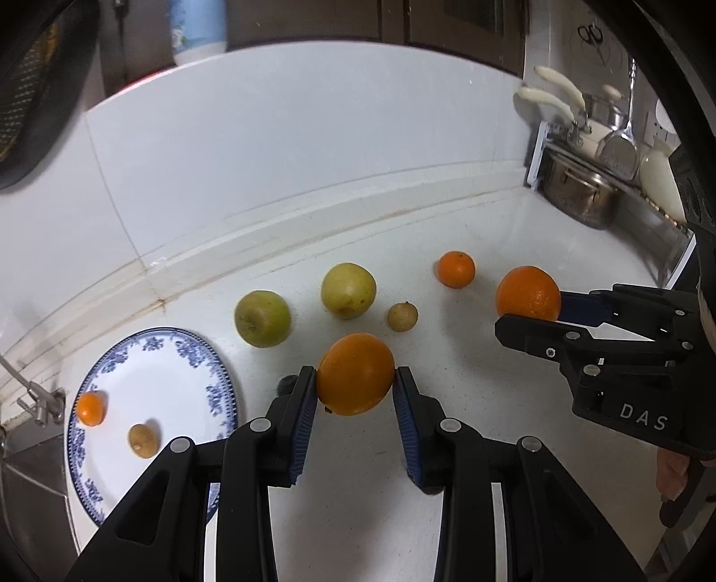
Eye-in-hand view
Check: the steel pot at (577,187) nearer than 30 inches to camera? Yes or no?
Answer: Yes.
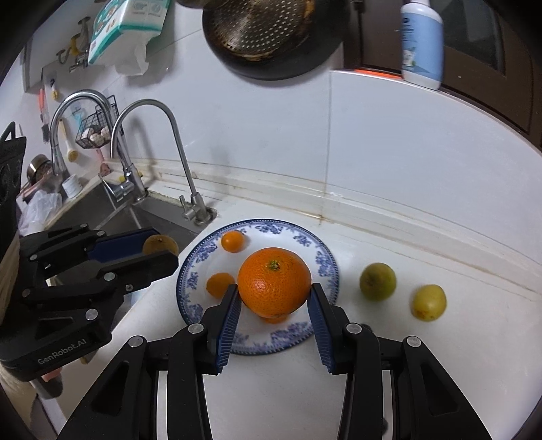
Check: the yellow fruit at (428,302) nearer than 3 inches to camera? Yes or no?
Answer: No.
